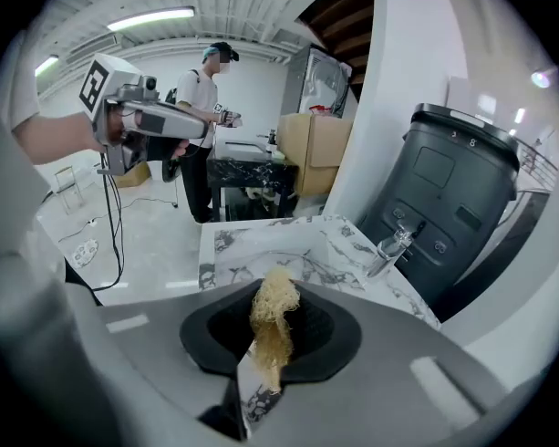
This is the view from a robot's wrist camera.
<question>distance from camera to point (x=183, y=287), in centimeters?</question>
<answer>~84.0cm</answer>
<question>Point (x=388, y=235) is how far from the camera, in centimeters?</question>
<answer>~57.0cm</answer>
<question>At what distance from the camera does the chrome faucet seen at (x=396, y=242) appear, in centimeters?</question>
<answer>~24.6cm</answer>
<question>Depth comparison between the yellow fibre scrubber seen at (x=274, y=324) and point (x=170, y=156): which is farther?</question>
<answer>point (x=170, y=156)</answer>
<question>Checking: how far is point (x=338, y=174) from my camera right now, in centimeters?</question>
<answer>~74.8cm</answer>
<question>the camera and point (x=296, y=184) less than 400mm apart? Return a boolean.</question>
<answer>false</answer>
